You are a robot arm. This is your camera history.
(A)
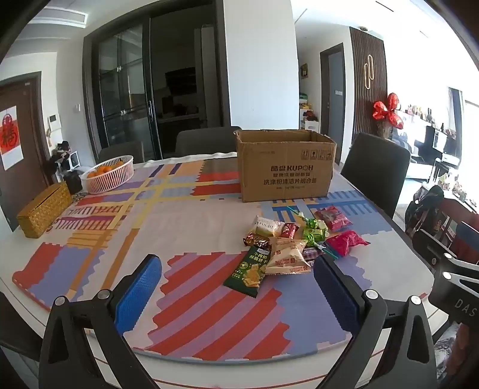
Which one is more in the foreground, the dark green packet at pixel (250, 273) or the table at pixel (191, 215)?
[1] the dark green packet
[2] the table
[1]
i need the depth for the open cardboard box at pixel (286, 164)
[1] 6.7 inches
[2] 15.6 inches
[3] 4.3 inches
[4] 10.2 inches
[2]
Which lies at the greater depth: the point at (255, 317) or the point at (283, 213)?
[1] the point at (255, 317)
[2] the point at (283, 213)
[2]
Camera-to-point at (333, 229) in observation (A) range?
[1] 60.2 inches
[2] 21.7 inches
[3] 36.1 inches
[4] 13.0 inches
[4]
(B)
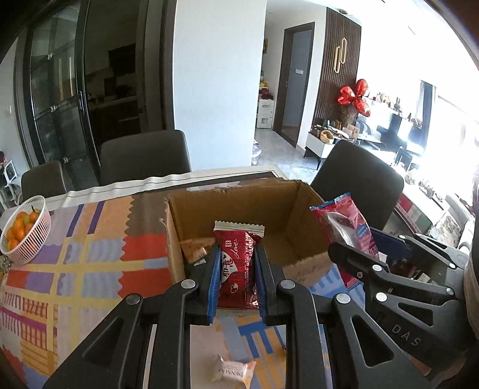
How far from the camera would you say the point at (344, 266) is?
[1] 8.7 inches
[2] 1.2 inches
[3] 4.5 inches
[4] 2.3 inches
[3]
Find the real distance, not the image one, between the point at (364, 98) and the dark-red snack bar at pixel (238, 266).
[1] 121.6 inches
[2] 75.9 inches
[1]
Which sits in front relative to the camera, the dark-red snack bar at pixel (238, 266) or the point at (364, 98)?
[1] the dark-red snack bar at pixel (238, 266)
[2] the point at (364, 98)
[1]
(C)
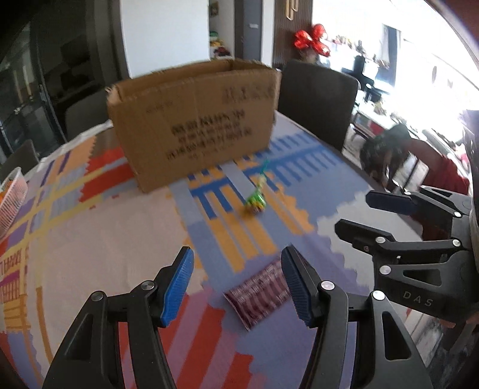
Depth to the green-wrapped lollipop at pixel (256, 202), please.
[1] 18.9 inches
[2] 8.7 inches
[2]
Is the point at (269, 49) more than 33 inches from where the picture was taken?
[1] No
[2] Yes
[2]
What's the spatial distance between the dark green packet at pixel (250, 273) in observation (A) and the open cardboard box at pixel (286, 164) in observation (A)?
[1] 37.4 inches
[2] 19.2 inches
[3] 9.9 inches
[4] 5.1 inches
[3]
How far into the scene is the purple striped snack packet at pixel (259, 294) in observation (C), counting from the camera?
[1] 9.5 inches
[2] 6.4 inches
[2]
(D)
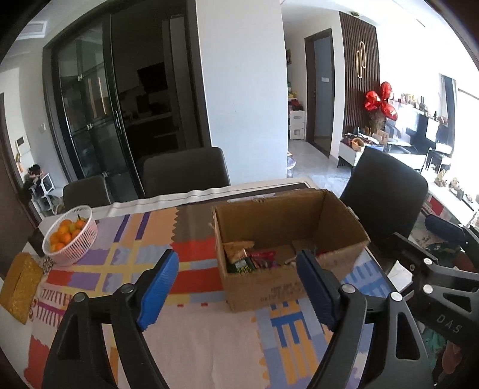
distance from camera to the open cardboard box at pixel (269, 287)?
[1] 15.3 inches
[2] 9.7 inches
[2]
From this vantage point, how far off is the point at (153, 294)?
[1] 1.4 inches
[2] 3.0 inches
[2]
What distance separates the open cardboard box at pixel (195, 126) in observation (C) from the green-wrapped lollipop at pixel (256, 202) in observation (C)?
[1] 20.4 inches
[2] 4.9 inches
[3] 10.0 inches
[2]
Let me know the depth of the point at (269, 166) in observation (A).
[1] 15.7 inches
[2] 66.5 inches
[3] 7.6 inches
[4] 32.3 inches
[1]
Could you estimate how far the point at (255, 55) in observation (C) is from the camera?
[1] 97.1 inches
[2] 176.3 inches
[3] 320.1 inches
[1]
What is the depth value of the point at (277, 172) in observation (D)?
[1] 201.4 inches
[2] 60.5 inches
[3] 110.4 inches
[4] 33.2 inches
[2]
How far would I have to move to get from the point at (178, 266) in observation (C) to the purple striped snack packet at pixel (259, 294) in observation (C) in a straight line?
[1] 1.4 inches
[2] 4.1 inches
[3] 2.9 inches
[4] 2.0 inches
[2]
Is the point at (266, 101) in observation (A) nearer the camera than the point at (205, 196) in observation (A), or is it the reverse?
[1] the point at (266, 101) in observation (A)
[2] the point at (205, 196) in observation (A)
[2]
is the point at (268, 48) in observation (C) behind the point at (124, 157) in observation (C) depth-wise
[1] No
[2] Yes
[2]
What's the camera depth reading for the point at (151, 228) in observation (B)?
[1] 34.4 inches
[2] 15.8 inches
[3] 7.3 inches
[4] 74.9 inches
[2]
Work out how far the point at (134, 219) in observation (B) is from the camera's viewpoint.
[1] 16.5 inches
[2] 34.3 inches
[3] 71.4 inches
[1]
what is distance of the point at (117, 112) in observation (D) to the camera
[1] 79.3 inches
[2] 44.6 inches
[2]
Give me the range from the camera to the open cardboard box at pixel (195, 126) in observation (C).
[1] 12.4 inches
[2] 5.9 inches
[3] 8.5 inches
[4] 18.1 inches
[3]
